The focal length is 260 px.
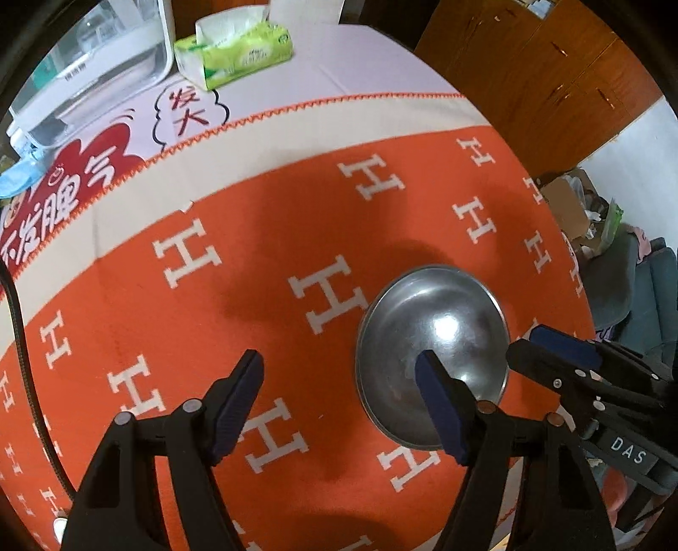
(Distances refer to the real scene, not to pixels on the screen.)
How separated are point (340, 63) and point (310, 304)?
0.350 meters

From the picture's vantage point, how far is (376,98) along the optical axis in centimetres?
26.1

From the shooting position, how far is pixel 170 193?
185 millimetres

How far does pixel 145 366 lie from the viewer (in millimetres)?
150

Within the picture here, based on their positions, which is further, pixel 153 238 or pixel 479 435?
pixel 153 238

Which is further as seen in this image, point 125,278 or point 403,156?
point 403,156

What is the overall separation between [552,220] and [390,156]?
271 mm

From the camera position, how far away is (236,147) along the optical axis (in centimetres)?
20.7

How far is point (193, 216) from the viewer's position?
18.5cm

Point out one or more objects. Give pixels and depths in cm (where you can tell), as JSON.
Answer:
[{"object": "steel bowl", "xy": [432, 339], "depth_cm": 15.7}, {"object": "green tissue pack", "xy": [237, 51]}]

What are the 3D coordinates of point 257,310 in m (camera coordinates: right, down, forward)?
(-0.056, 0.017, 0.178)

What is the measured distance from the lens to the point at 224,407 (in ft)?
0.249

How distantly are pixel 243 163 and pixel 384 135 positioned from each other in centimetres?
15.0

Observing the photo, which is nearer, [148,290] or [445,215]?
[148,290]

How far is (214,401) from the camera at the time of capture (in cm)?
7.8

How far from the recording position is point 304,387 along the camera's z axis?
6.77 inches

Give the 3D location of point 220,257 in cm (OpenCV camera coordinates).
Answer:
(-8.8, -2.3, 18.2)

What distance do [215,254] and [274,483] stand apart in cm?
17.9
